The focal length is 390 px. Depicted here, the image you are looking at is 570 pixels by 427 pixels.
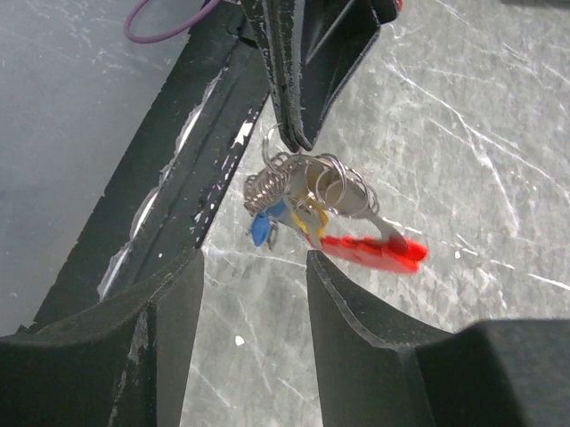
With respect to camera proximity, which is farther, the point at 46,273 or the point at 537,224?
the point at 537,224

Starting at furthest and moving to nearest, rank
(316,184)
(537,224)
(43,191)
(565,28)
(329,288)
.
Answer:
(565,28), (537,224), (43,191), (316,184), (329,288)

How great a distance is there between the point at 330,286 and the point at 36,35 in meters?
0.54

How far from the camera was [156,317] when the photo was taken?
0.09 metres

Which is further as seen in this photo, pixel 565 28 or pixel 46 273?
pixel 565 28

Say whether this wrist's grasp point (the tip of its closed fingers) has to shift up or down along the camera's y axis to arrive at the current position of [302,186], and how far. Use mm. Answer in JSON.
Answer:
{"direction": "up", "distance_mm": 31}

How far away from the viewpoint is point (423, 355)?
4.4 centimetres

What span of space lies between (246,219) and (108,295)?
0.16 meters

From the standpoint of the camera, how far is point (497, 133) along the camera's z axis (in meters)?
0.47

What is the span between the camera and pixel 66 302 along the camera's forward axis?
14.40 inches

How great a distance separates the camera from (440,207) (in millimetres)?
433

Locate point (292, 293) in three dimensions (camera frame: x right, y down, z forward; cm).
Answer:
(0.7, 8.0, 39.2)

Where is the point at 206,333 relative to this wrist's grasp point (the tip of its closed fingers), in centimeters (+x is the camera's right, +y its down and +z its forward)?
(-6.4, 9.9, 22.5)

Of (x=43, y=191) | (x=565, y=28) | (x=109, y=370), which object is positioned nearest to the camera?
(x=109, y=370)

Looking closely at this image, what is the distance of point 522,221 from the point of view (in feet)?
1.43

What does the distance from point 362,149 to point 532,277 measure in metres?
0.22

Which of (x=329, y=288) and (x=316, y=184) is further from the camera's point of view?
(x=316, y=184)

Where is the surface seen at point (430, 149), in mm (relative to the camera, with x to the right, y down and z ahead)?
(169, -75, 455)

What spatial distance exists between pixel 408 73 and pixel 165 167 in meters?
0.32

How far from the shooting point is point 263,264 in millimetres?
398

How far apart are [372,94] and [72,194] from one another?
0.36 m

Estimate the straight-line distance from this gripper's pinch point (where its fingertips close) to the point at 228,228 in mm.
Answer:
263

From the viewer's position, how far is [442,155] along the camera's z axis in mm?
454

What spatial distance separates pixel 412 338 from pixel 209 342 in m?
0.33

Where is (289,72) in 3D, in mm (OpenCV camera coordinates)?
(2, -60, 163)

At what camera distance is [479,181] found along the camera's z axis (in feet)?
1.47

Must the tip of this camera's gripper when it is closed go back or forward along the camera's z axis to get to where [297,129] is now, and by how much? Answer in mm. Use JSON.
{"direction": "forward", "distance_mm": 19}
